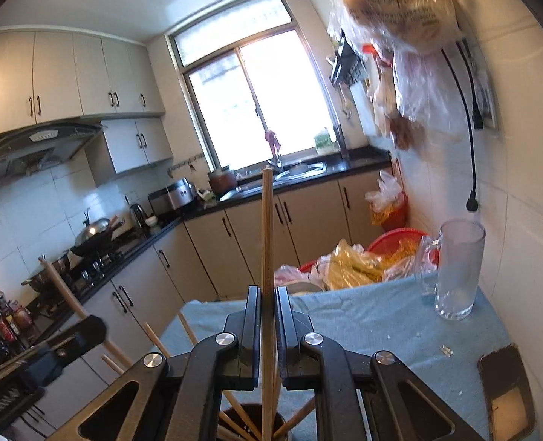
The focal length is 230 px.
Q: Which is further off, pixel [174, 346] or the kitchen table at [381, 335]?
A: Pixel [174, 346].
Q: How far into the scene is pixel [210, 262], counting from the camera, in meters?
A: 1.674 meters.
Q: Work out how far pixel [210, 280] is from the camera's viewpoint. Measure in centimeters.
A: 174.5 centimeters.
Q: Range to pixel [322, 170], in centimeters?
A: 139.3 centimeters.
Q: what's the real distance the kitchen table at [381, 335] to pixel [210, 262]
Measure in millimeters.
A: 1508 millimeters.
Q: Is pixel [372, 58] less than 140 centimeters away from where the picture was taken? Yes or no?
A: Yes.
